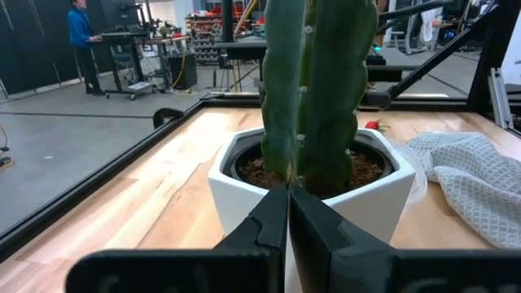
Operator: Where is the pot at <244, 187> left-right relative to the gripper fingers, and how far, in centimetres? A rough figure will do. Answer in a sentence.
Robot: The arm's lateral step to align the jaws with the pot at <244, 187> is 2 centimetres to the left.
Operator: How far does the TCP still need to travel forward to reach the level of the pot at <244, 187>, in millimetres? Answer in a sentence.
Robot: Projected onto the approach axis, the distance from the fingertips to the pot at <244, 187> comes to 46 millimetres.
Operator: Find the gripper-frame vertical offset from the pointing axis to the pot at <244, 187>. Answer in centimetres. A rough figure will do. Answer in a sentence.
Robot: The gripper's vertical error to the pot at <244, 187>, expressed in its own frame, is 2 centimetres down.
